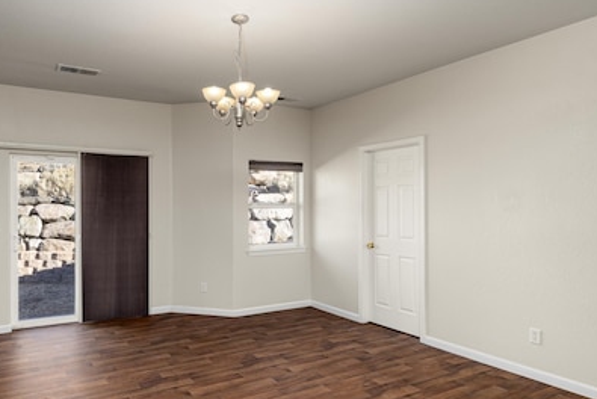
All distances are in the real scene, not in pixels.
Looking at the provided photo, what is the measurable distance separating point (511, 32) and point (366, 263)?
2728 millimetres

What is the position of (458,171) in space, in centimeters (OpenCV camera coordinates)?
(145, -25, 426)

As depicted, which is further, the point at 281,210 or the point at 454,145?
the point at 281,210

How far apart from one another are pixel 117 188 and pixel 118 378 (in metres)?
2.47

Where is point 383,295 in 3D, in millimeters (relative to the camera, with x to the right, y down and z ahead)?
(940, 1127, 5106)

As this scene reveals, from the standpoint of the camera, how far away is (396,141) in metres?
4.81

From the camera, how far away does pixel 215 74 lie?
13.8ft

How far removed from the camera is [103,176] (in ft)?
15.7

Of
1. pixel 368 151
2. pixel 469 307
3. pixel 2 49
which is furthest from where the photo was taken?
pixel 368 151

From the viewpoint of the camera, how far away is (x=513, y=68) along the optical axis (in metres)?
3.86

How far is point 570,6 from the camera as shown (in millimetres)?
3215

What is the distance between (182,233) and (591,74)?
421 cm

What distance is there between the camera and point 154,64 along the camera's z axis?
380 cm

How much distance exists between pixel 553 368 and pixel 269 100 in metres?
2.98

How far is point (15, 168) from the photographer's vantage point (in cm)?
428

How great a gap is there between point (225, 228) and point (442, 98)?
9.02 ft

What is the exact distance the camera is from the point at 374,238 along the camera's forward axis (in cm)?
526

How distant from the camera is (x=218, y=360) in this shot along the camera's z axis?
3.69m

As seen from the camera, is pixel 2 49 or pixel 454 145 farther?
pixel 454 145

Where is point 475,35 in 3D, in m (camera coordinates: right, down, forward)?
(1.33, -1.26, 3.61)

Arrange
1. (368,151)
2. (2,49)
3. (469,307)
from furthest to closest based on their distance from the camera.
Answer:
(368,151)
(469,307)
(2,49)

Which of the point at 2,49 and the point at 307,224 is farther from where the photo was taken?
the point at 307,224

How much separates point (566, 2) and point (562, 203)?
1.40 m
